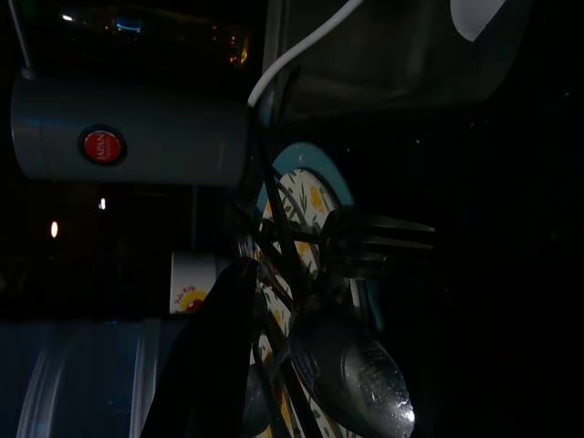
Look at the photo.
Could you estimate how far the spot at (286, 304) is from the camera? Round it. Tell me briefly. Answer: Roughly 22cm from the viewpoint.
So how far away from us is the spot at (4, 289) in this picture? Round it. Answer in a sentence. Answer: The camera is 52cm from the spot at (4, 289).
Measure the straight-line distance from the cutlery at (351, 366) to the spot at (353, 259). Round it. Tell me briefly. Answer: About 3cm apart.
